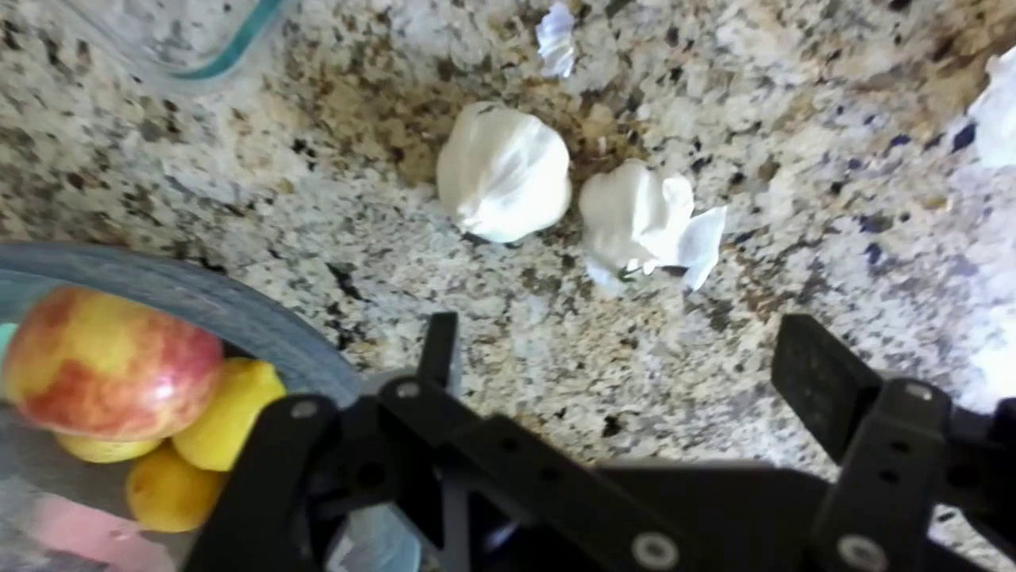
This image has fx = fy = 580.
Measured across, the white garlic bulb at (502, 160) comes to 6.0 cm.
